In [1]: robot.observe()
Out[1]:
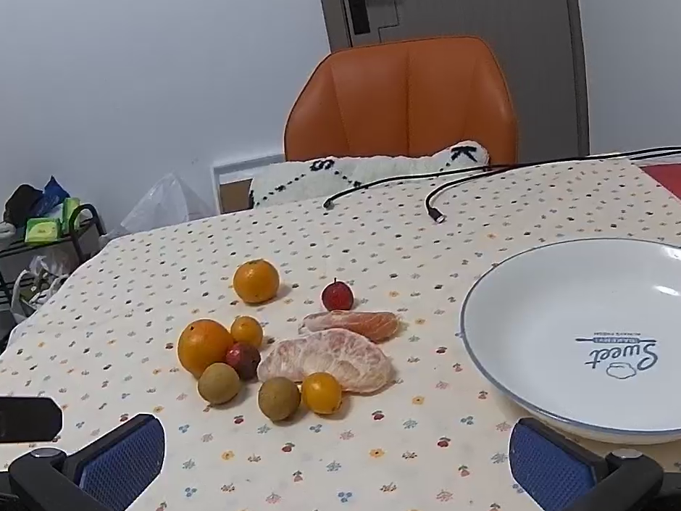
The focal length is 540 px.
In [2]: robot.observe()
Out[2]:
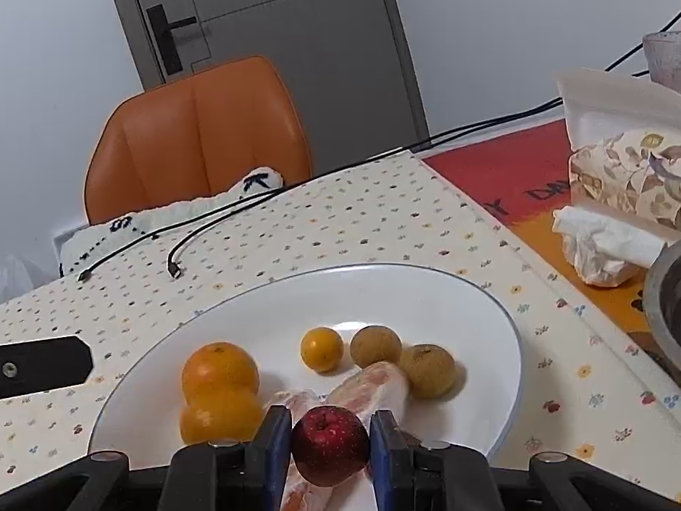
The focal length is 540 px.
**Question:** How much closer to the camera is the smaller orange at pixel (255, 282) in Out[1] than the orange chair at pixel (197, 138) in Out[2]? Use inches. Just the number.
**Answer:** 21.1

